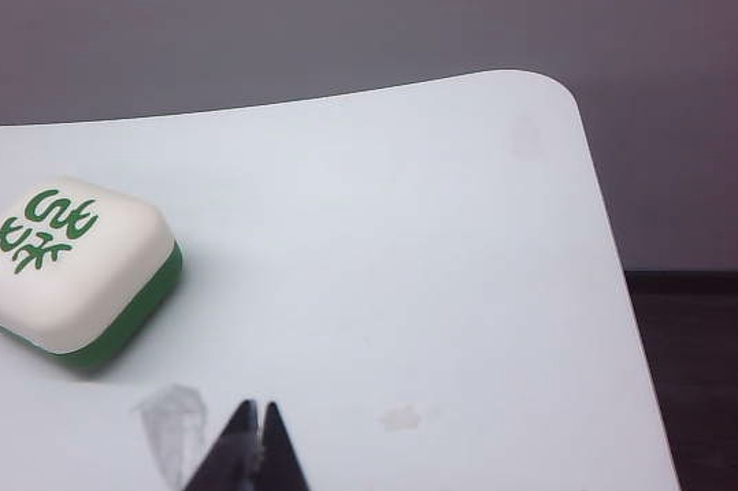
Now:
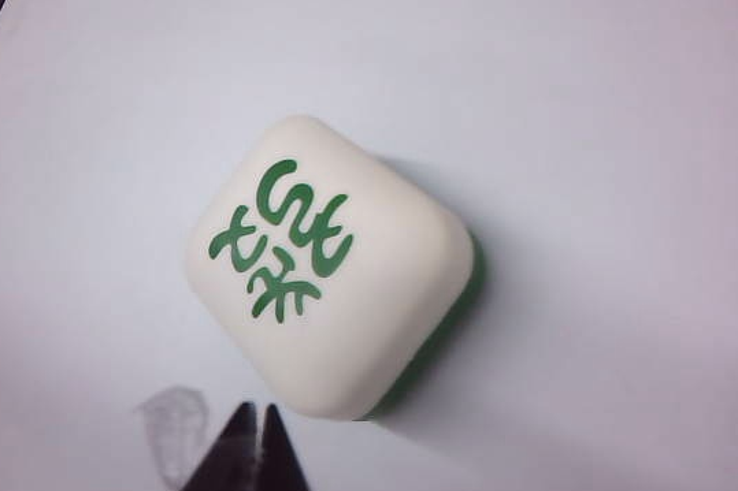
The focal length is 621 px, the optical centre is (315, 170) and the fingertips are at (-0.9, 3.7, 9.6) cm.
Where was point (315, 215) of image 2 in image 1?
[70, 211]
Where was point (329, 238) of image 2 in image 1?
[80, 219]
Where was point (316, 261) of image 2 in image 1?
[70, 232]
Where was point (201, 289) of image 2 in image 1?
out of view
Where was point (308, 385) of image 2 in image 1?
[57, 294]
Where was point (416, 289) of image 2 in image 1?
[138, 241]
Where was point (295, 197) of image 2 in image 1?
[55, 206]
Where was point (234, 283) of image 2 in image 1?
[0, 259]
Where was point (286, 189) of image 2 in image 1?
[49, 203]
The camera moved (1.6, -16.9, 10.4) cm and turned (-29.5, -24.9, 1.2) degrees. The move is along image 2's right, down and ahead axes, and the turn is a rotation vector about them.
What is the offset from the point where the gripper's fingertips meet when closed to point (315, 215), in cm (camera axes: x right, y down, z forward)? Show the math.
In image 1: (70, 211)
Lens distortion: small
Corrected for the turn = (70, 211) rotated by (29.5, 24.9, -1.2) degrees = (345, -122)
Shift in y = -122 - 215 = -337 px
Pixels from centre = -122 - 170 = -292 px
Depth = (focal length * move down - pixels from centre * move ahead) / shift = (621 * (-16.9) - (-292) * 10.4) / (-337) = (-10494.9 - (-3036.8)) / (-337) = -7458.1 / (-337) = 22.1 cm
Right of the camera = (x - centre x) * depth / focal length = (315 - 315) * 22.1 / 621 = 0.0 cm
Down from the camera = (y - centre y) * depth / focal length = (215 - 170) * 22.1 / 621 = 1.6 cm
From the fingertips = (right, down, depth) - fingertips = (0.0, 1.6, 22.1) - (-0.9, 3.7, 9.6) = (0.9, -2.1, 12.5) cm
Between the fingers? no
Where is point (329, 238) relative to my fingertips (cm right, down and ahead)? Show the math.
In image 1: (80, 219)
Lens distortion: small
Corrected for the turn = (80, 219) rotated by (29.5, 24.9, -1.2) degrees = (355, -114)
Shift in y = -114 - 238 = -352 px
Pixels from centre = -114 - 170 = -284 px
Depth = (focal length * move down - pixels from centre * move ahead) / shift = (621 * (-16.9) - (-284) * 10.4) / (-352) = (-10494.9 - (-2953.6)) / (-352) = -7541.3 / (-352) = 21.4 cm
Right of the camera = (x - centre x) * depth / focal length = (329 - 315) * 21.4 / 621 = 0.5 cm
Down from the camera = (y - centre y) * depth / focal length = (238 - 170) * 21.4 / 621 = 2.3 cm
From the fingertips = (right, down, depth) - fingertips = (0.5, 2.3, 21.4) - (-0.9, 3.7, 9.6) = (1.4, -1.4, 11.8) cm
Between the fingers? no
